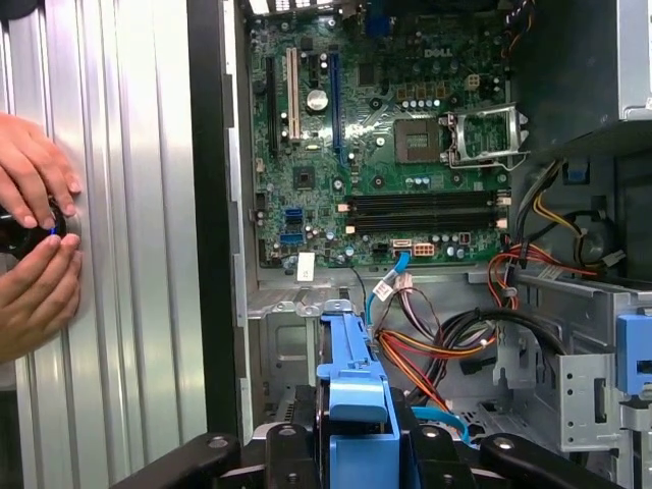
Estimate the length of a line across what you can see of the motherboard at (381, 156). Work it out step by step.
True size: about 22.2 cm
Edge pixels: (381, 35), (381, 264)
Size in the image = 264 - 35 = 229 px
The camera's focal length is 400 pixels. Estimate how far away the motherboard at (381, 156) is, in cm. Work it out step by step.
Depth = focal length * true size / size in the image = 400 * 22.2 / 229 = 38.8 cm
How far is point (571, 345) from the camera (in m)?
0.29
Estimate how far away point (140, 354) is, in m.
0.42
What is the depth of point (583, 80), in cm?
27.8
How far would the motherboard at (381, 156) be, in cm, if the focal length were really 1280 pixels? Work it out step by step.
Depth = focal length * true size / size in the image = 1280 * 22.2 / 229 = 124.1 cm
